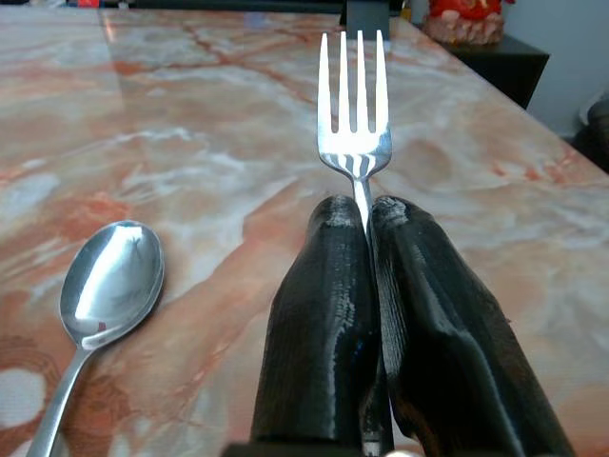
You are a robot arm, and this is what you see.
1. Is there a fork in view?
yes
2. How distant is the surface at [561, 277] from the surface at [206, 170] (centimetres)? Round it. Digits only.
22
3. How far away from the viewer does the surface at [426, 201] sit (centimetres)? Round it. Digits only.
24
